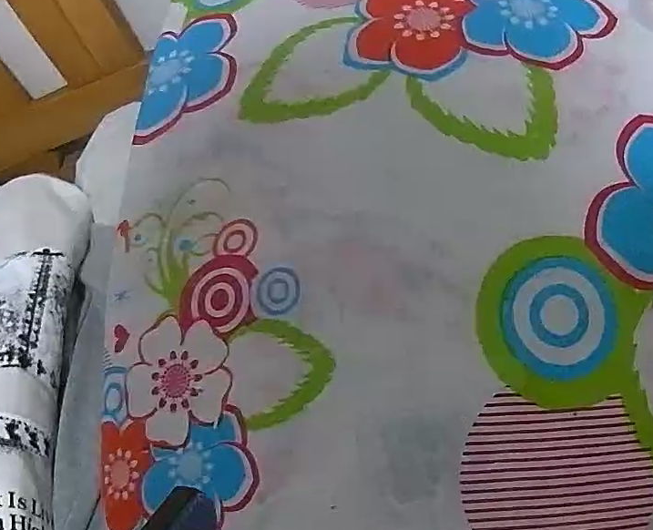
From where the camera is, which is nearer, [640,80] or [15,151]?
[640,80]

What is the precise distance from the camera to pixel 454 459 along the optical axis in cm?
14.9

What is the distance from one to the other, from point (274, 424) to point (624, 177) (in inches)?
5.78

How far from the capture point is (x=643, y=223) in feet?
0.550

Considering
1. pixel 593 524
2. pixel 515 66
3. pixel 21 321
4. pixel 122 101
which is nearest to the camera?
pixel 593 524

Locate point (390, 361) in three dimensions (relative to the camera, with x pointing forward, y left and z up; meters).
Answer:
(0.168, -0.019, -0.029)

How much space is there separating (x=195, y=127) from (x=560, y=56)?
15.8 cm

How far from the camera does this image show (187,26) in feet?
0.914

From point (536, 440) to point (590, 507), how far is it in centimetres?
2.6

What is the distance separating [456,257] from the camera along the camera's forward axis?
179 millimetres

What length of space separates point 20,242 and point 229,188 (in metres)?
0.294

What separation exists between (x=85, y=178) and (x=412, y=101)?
0.389 m

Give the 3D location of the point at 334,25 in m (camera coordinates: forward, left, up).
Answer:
(0.249, 0.000, 0.113)

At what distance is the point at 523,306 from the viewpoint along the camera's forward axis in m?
0.165

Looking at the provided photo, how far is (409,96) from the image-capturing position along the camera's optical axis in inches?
8.50

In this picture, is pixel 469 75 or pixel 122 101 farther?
pixel 122 101

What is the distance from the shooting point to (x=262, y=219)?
0.204 meters

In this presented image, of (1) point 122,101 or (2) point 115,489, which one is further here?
(1) point 122,101

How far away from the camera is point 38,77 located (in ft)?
1.914

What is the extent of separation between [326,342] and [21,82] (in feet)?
2.034

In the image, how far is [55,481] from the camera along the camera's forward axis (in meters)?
0.305

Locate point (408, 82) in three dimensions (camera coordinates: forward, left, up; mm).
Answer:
(220, -31, 75)

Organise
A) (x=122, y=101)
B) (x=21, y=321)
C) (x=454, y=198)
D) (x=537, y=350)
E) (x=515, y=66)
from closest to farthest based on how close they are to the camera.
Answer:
(x=537, y=350) < (x=454, y=198) < (x=515, y=66) < (x=21, y=321) < (x=122, y=101)
